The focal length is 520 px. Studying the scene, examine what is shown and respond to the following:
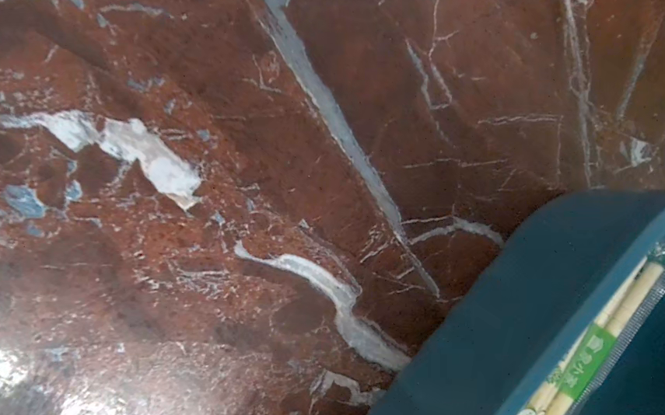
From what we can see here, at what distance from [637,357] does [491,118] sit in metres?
0.12

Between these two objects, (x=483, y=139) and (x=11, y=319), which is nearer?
(x=11, y=319)

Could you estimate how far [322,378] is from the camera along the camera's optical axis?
18.1 centimetres

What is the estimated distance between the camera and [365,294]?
0.18m

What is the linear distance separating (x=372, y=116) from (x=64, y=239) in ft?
0.33

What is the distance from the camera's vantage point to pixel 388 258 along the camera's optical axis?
7.22 inches

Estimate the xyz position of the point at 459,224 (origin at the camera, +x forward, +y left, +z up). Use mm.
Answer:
(191, -46, -7)

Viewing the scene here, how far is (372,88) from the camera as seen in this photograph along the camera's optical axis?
0.574 ft

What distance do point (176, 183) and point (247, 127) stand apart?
0.088 feet

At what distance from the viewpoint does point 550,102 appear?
0.644 feet

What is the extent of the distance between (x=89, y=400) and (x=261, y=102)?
102 millimetres

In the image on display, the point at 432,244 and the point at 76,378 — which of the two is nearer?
the point at 76,378

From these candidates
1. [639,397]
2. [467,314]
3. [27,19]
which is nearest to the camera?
[27,19]

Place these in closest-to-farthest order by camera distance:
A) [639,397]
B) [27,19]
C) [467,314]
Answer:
[27,19] → [467,314] → [639,397]

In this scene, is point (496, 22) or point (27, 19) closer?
point (27, 19)

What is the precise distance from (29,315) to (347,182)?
4.10 inches

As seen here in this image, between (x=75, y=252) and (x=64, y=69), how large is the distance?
4.8cm

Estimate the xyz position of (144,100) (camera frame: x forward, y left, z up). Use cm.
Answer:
(15.4, 5.4, 2.8)

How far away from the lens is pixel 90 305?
15.5 centimetres

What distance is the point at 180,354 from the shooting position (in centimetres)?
16.5

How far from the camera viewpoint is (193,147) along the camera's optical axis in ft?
0.52

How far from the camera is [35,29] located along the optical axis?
14.4 cm

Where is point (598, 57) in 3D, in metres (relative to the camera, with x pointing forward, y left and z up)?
(0.200, -0.097, 0.050)
